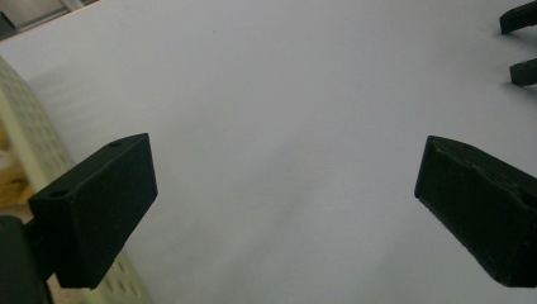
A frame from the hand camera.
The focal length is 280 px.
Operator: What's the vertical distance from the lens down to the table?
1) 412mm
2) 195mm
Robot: 2
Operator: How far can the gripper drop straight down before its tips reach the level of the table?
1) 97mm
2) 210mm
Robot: 1
